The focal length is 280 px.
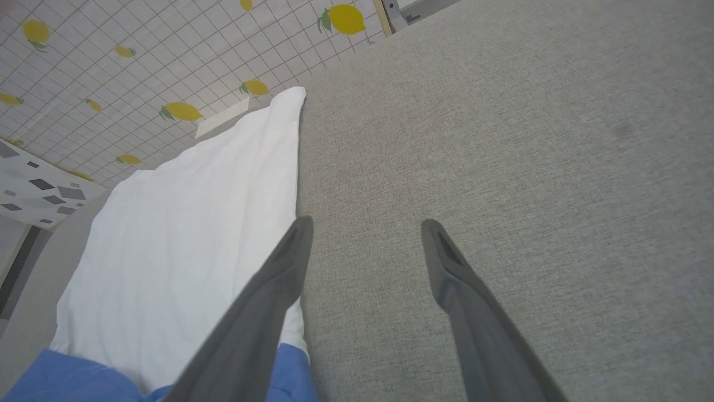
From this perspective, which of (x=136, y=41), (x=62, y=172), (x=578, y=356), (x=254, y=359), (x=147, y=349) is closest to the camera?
(x=254, y=359)

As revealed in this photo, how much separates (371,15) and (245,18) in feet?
1.08

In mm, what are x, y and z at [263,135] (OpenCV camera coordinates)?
(-105, -72, 305)

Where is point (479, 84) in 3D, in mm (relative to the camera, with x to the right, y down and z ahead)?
(96, -91, 215)

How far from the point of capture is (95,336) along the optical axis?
25.6 cm

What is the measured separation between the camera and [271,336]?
7.1 cm

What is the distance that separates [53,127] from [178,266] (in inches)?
42.61

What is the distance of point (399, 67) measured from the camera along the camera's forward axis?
0.892 feet

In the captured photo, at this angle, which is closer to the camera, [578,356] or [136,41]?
[578,356]

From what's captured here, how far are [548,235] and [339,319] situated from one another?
0.13m

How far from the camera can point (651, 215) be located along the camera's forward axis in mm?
130

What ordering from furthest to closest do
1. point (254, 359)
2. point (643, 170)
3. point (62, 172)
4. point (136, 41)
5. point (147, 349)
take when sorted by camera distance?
point (62, 172) → point (136, 41) → point (147, 349) → point (643, 170) → point (254, 359)

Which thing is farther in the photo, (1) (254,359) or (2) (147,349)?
(2) (147,349)

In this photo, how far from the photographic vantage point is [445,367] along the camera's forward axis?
5.35 inches

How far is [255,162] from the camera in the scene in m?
0.28

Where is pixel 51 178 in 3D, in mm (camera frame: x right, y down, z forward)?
(-1219, -84, 1033)

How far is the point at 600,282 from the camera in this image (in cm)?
12.7

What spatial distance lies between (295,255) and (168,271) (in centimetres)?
23.6

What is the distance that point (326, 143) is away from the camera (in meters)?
0.25

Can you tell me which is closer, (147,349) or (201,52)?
(147,349)

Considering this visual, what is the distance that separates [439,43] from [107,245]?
17.63 inches

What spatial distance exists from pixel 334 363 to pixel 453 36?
11.59 inches

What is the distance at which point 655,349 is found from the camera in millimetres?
108
